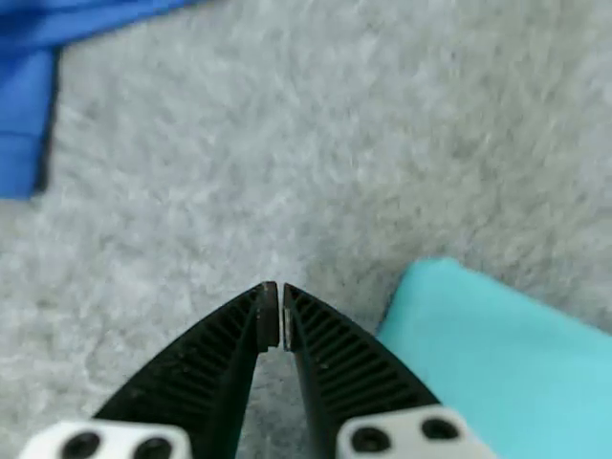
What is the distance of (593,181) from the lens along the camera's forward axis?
0.16m

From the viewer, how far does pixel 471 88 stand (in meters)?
0.14

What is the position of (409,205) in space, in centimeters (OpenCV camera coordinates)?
(4.0, -0.7, 15.1)

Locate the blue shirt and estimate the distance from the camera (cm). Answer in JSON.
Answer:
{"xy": [24, 115], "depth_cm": 12.9}

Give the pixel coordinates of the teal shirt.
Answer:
[498,364]

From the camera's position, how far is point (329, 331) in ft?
0.35

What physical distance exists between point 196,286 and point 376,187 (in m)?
0.07

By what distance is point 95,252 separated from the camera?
5.54 inches

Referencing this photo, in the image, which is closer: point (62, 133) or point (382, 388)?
point (382, 388)

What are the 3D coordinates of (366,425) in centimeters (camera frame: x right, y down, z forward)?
(1.2, 3.4, 7.4)

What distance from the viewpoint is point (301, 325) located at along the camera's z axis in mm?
111

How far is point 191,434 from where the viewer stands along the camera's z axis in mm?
76

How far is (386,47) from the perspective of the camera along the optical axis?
0.453 ft

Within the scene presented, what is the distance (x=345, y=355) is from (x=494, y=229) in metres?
0.09

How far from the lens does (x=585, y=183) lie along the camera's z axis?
0.16 metres

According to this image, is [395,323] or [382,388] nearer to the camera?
[382,388]

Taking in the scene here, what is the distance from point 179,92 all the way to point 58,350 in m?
0.09

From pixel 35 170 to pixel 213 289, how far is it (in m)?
0.07
